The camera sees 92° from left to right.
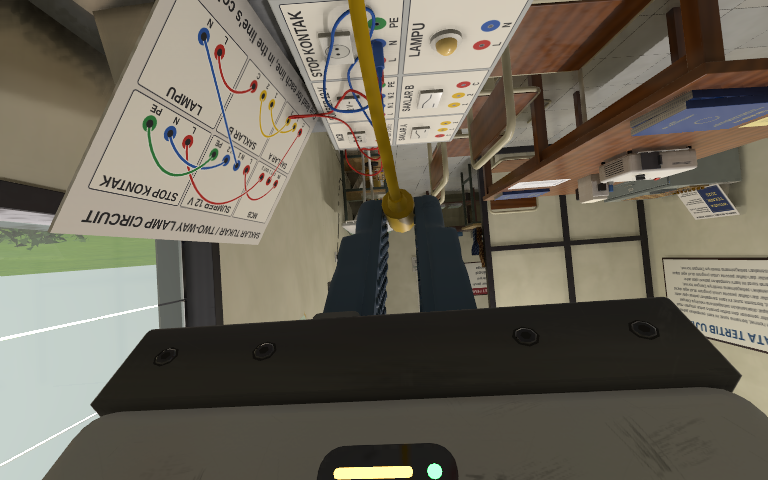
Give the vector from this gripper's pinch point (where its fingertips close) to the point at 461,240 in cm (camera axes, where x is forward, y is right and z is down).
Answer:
(691.6, 147.6, 1.9)

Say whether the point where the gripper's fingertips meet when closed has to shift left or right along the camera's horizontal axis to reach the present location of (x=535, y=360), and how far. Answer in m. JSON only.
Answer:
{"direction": "right", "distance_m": 0.019}

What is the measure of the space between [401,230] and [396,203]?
3.3cm

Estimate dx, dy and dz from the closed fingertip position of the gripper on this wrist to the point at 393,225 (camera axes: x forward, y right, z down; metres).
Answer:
(-0.003, -0.003, 0.004)

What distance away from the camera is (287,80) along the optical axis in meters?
0.575

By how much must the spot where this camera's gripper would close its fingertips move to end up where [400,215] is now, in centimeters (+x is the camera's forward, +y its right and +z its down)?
(-1.8, -0.1, 0.0)

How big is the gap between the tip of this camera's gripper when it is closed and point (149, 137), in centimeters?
34.4

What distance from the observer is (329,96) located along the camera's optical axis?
0.572 metres

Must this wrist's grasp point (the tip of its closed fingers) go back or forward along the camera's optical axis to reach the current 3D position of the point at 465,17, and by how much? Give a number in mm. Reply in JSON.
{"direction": "forward", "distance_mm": 240}

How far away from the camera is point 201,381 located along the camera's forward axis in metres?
0.069

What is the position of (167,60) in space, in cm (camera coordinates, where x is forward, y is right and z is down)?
(36.0, -21.1, -17.5)

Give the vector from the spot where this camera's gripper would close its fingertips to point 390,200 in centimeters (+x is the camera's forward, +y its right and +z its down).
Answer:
(-2.7, -0.5, -0.5)

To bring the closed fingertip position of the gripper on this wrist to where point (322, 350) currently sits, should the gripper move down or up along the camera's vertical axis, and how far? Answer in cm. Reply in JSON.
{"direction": "down", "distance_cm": 3.1}

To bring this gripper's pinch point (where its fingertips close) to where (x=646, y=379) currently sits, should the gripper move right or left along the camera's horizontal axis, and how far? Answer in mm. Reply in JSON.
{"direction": "right", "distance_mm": 34}

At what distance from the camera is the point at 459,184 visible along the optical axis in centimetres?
615.3

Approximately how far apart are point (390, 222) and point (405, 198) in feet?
0.062

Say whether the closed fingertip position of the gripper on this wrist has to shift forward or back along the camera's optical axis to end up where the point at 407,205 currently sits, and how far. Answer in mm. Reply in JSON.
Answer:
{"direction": "back", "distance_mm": 18}

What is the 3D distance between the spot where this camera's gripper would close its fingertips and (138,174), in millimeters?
353

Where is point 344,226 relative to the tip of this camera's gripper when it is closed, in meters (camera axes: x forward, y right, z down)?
(2.381, -0.279, -0.083)
